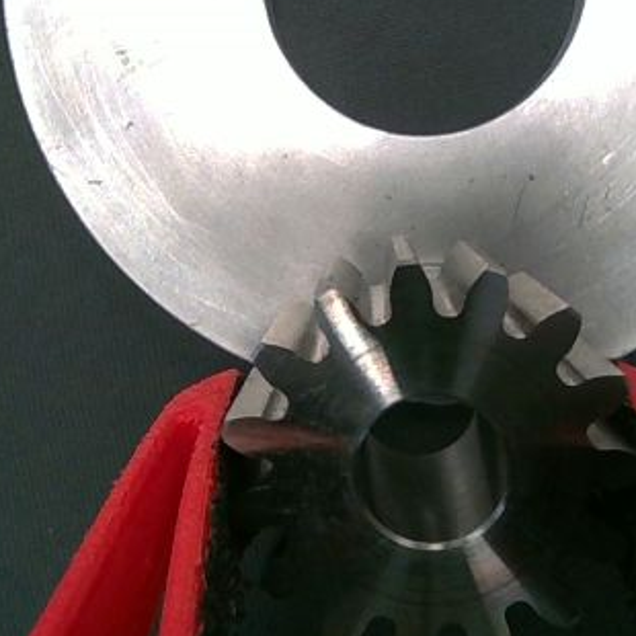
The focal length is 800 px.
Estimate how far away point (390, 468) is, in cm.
8.6
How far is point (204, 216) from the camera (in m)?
0.129
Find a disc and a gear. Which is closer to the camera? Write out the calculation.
Disc: at (632, 185), depth: about 12.4 cm
Gear: at (477, 380), depth: about 7.8 cm
Compare the depths: 7.8 < 12.4
Answer: gear
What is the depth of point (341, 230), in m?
0.128
